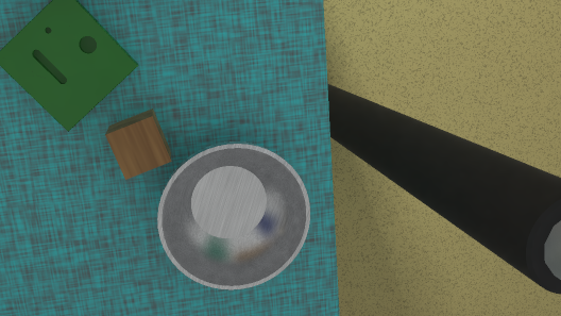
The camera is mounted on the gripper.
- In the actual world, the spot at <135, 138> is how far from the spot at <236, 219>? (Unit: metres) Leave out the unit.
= 0.11
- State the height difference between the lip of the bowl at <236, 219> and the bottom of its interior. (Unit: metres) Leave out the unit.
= 0.04
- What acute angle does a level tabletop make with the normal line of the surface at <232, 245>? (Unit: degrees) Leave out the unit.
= 55
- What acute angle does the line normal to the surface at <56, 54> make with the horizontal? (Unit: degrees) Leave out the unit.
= 90
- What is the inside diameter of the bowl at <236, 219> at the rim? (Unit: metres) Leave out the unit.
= 0.10
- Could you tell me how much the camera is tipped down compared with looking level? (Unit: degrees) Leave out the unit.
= 72
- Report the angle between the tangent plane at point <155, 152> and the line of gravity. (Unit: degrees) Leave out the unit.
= 90
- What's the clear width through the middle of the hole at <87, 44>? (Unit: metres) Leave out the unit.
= 0.01
